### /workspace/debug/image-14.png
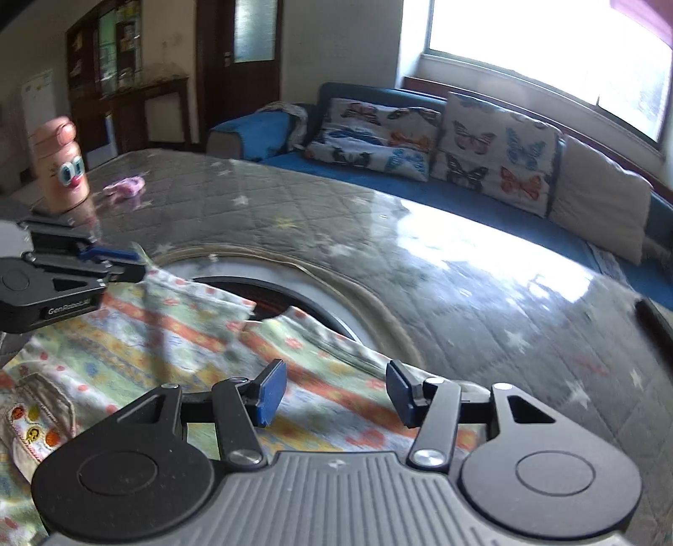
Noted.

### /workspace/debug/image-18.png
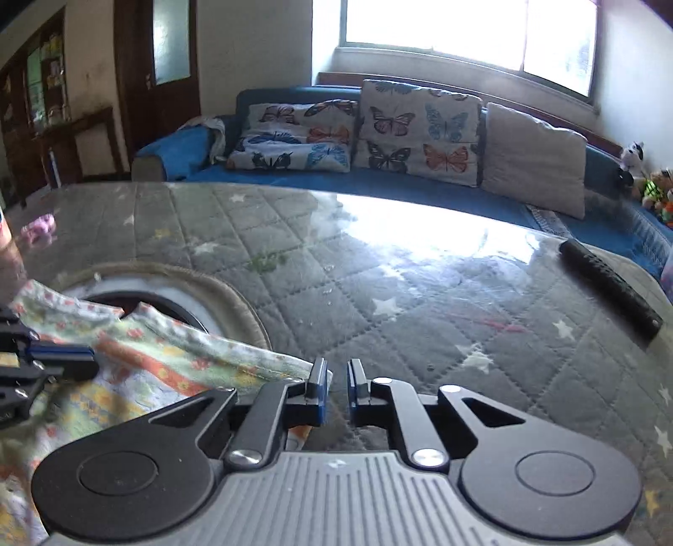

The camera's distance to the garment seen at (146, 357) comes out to 179 millimeters.
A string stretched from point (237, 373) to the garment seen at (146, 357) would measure 68 millimeters.
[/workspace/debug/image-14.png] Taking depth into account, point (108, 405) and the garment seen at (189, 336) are 80 millimeters apart.
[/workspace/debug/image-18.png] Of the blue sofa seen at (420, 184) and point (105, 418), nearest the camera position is point (105, 418).
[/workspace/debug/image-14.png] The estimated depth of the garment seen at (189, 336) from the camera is 207 millimeters.
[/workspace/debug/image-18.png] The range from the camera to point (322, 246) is 288 millimeters.
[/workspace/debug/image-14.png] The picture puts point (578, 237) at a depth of 1162 millimeters.
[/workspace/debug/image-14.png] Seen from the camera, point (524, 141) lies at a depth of 1161 millimeters.
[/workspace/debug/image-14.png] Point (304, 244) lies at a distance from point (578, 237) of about 1490 millimeters.
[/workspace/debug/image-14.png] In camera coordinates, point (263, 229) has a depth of 319 millimeters.
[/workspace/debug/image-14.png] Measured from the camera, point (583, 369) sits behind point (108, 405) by 49 millimeters.
